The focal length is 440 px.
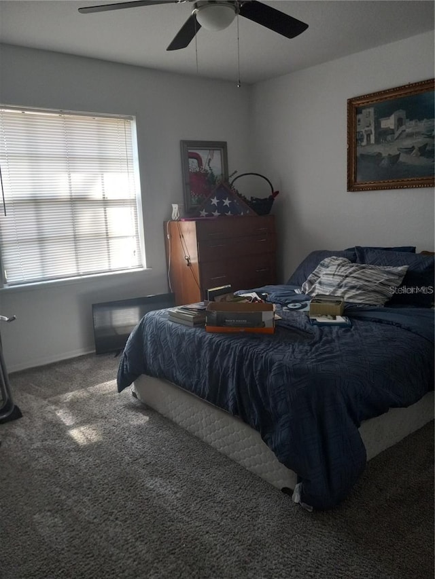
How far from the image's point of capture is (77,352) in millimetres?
3908

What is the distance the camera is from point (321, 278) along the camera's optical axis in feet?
10.7

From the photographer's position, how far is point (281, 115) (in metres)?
4.53

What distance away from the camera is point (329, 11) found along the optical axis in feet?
9.48

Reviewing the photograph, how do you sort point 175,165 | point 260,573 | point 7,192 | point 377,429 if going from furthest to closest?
point 175,165, point 7,192, point 377,429, point 260,573

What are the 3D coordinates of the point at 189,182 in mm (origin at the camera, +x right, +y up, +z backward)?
(-276, 1077, -4418)

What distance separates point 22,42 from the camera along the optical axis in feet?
10.6

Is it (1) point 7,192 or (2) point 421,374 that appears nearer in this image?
(2) point 421,374

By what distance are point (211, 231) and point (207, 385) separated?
6.54 ft

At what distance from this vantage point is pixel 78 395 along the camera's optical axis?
308 cm

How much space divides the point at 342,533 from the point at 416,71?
10.9 feet

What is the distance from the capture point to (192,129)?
4398 mm

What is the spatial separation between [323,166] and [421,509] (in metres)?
3.20

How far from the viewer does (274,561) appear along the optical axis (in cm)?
159

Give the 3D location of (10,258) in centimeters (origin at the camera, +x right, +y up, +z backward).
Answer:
(-165, 24, -352)

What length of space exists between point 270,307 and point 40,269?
2.19 m

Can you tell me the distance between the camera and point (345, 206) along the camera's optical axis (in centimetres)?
409

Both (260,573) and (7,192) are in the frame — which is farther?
(7,192)

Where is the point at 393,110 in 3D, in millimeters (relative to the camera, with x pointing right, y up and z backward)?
(1436, 1455, -3586)

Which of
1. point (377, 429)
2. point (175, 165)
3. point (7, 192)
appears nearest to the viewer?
point (377, 429)

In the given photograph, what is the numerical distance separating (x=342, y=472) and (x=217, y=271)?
2513mm

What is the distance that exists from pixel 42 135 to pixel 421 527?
3.63 m

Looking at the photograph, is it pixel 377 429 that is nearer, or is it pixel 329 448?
pixel 329 448
